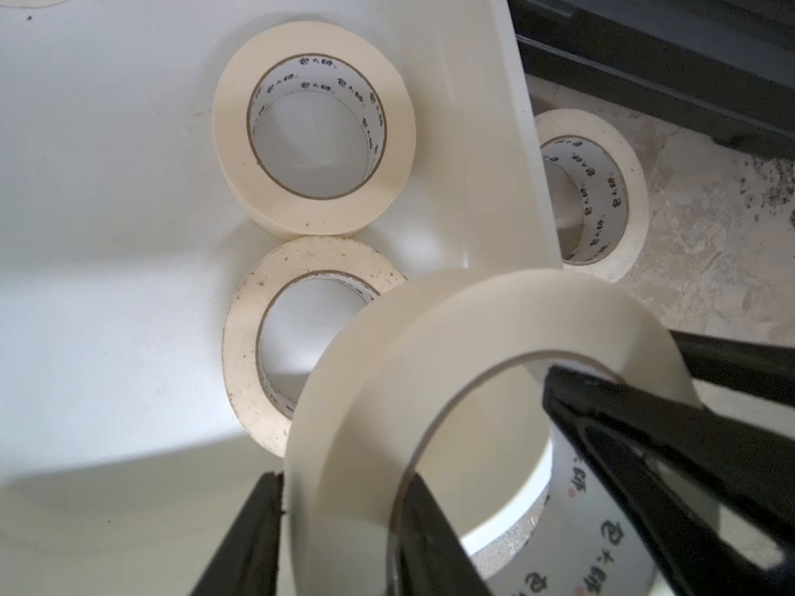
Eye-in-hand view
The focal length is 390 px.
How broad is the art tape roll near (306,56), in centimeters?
About 11.6 cm

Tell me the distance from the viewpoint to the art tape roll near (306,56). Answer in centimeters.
About 22.4 cm

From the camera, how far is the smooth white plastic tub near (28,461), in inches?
About 8.4 in

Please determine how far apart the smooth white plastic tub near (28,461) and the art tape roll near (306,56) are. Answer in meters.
About 0.263 m

